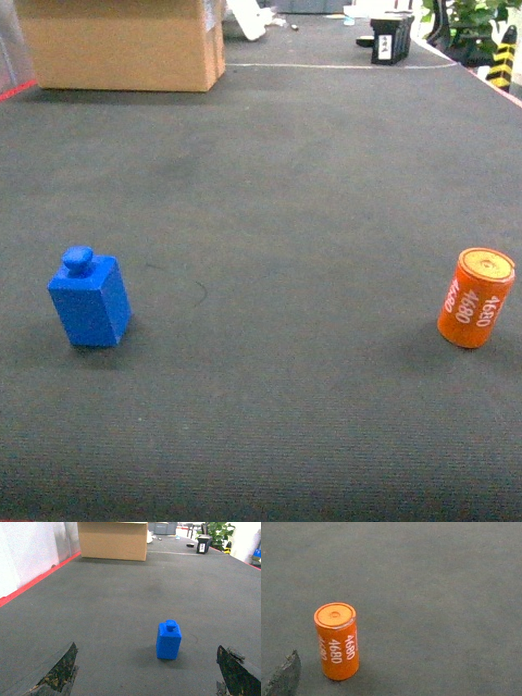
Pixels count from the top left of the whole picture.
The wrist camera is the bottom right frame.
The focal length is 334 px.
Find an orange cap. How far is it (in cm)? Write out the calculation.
Position in the image: (335, 641)
Edge pixels: (333, 602), (342, 680)
Apparent size = sqrt((342 - 333)**2 + (680 - 602)**2) = 79 px
Real size ~ 9.2 cm
Distance from the camera = focal length * real size / apparent size = 334 * 9.2 / 79 = 38.9 cm
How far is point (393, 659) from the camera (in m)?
0.424
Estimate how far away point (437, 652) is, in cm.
44.0
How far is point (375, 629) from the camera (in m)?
0.477
